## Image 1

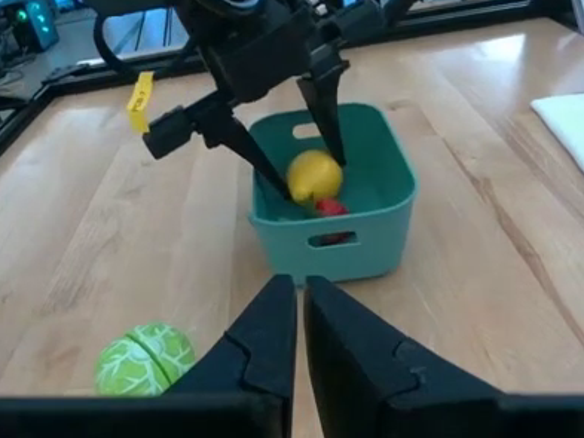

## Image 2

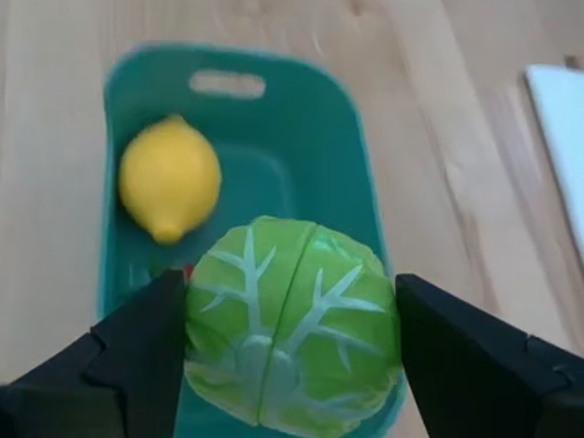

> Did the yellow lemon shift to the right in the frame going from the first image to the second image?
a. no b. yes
a.
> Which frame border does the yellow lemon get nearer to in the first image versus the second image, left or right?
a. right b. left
a.
